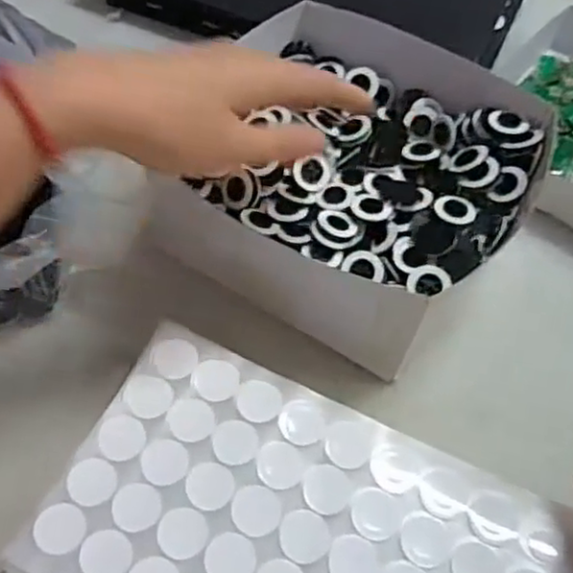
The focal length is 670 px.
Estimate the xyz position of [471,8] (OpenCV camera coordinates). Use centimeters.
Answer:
(16.6, -25.1, 62.9)

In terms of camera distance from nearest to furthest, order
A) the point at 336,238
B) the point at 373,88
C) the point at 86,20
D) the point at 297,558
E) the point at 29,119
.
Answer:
the point at 29,119 < the point at 297,558 < the point at 336,238 < the point at 373,88 < the point at 86,20

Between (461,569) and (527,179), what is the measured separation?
0.838 ft

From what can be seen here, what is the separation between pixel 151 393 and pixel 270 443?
0.076 meters

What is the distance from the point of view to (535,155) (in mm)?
460

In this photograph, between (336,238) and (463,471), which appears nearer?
(463,471)

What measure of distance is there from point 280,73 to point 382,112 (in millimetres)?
203

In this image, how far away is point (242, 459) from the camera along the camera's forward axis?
0.372 meters

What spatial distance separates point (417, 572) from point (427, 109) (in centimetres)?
32.5

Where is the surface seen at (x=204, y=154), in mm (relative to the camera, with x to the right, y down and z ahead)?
(-40, -63, 322)

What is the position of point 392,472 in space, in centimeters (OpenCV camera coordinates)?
(5.8, 10.5, 37.2)

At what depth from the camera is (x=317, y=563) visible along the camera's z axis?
13.55 inches

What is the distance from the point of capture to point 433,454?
0.379 metres

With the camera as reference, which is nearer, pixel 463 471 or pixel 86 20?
pixel 463 471

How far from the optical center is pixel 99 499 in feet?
1.157

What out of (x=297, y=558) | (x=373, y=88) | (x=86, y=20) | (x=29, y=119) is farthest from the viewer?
(x=86, y=20)

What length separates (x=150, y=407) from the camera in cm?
38.4

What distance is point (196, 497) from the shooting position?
1.176 feet

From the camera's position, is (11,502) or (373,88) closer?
(11,502)

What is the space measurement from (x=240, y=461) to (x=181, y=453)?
34 millimetres

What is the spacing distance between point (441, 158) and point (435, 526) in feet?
0.835

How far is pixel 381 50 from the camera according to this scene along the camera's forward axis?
1.692ft

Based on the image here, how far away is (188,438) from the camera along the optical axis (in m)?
0.376
